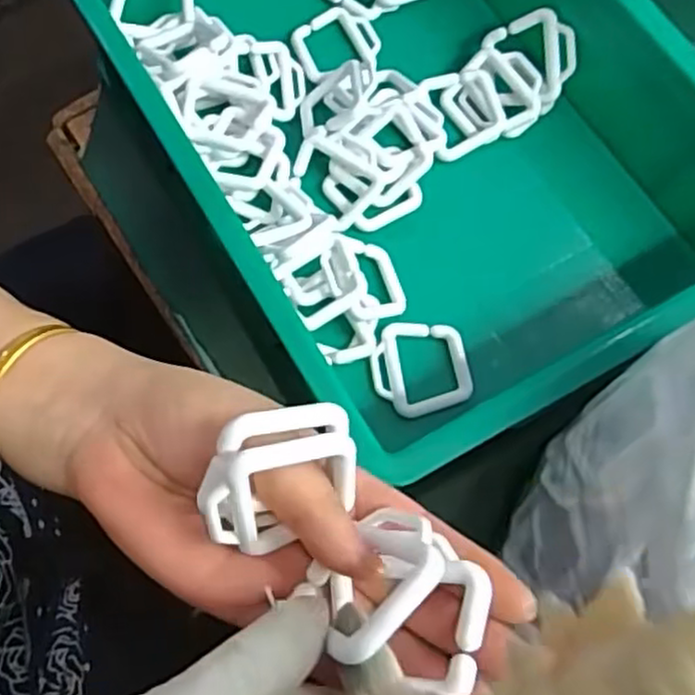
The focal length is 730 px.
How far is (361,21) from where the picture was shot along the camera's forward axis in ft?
1.619

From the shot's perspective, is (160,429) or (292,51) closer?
(160,429)

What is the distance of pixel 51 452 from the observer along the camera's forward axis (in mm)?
256

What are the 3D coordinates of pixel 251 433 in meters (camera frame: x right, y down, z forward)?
(-0.032, 0.027, 0.231)

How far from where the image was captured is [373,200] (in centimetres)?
44.1

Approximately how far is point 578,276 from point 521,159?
81mm

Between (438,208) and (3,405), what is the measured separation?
0.295 meters

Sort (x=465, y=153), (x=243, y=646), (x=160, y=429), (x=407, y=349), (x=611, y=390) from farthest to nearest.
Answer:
(x=465, y=153) → (x=407, y=349) → (x=611, y=390) → (x=160, y=429) → (x=243, y=646)

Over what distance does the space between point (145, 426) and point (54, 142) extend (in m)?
0.289

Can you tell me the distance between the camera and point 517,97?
18.80 inches

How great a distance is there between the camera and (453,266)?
45.8 cm

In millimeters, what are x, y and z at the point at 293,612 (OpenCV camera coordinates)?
(-18, 81, 225)

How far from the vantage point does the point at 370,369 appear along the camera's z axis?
0.416m

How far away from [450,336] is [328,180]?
119 mm

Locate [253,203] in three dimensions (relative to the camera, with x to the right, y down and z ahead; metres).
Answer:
(-0.059, -0.088, 0.437)

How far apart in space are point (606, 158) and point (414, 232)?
129mm

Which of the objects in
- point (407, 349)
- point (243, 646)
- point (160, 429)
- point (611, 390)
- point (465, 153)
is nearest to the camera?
point (243, 646)

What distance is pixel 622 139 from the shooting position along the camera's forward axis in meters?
0.478

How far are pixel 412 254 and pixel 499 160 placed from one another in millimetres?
83

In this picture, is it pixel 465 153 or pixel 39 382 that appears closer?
pixel 39 382

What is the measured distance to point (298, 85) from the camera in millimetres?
474

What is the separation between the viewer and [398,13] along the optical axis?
500mm
